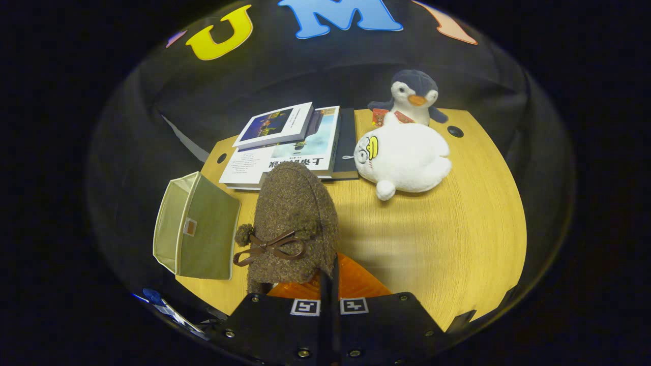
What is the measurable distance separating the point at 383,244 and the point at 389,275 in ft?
0.24

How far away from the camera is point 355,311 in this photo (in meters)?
0.06

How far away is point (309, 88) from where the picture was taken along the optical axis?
506 millimetres

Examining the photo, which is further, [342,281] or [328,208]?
[328,208]

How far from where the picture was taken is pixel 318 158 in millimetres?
352

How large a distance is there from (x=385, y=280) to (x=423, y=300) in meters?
0.10

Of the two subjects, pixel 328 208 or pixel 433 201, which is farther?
pixel 433 201

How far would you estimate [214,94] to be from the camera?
49.1cm

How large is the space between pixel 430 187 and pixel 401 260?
169 millimetres

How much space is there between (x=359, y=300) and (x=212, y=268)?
1.296ft

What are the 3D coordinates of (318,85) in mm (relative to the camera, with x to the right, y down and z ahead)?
(-46, -432, 494)

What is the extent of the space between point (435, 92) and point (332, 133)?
0.863ft

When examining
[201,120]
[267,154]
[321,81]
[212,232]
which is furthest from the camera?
[201,120]

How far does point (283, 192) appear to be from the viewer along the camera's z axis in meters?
0.13

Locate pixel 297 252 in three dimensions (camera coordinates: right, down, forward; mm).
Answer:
(-23, 50, 106)

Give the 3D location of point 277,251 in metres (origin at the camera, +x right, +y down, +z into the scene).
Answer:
(-0.038, 0.050, 0.106)

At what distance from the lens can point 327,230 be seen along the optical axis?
0.12 metres

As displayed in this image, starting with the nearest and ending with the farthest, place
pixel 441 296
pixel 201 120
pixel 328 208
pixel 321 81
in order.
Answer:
pixel 328 208, pixel 441 296, pixel 321 81, pixel 201 120

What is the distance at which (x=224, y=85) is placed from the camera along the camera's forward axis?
0.46 meters

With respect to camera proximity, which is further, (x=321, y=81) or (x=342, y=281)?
(x=321, y=81)

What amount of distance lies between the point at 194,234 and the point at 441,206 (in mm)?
538

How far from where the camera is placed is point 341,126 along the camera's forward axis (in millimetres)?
441

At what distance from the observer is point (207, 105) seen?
54.0cm
